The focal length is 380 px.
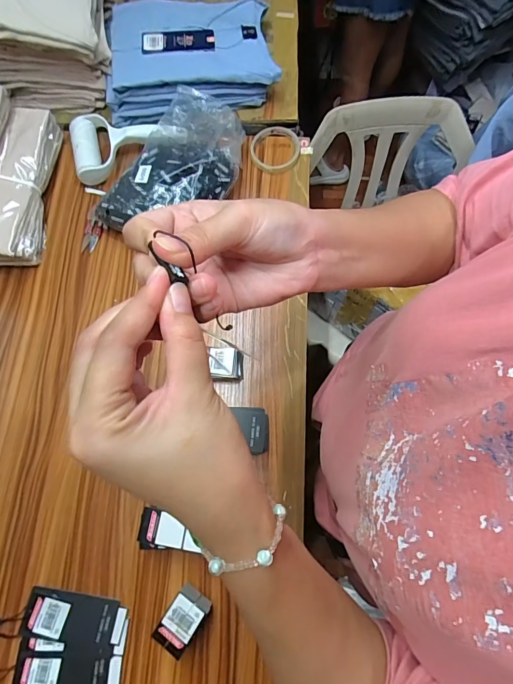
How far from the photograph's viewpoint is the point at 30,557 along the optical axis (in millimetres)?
485

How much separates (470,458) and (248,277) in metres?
0.156

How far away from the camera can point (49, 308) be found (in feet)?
1.920

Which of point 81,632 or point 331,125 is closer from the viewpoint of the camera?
point 81,632

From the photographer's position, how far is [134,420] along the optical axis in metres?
0.155

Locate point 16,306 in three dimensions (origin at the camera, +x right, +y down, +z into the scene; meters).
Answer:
(-0.368, -0.055, 0.583)

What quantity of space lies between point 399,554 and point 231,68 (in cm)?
69.5

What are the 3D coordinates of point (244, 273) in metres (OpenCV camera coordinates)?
(-0.007, -0.042, 0.227)

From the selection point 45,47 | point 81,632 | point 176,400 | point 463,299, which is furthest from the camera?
point 45,47

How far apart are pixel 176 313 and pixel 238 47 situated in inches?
26.54

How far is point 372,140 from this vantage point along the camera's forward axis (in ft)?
2.876

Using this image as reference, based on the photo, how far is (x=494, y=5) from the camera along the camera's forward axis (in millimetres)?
1119

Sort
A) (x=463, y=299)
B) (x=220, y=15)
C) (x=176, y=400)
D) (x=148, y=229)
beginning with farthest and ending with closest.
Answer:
(x=220, y=15)
(x=463, y=299)
(x=148, y=229)
(x=176, y=400)

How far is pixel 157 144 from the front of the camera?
62.4 cm

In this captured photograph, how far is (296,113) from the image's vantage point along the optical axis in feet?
2.139

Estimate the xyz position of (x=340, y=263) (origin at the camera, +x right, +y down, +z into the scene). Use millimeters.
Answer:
(55, -53, 250)

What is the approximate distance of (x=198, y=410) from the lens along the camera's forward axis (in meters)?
0.166

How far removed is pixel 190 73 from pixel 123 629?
0.787 m

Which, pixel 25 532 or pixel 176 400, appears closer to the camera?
pixel 176 400

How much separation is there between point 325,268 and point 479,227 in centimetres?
14.8

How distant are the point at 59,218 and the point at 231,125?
0.322 metres

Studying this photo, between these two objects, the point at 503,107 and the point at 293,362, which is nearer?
the point at 293,362

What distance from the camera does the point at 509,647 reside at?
169 mm
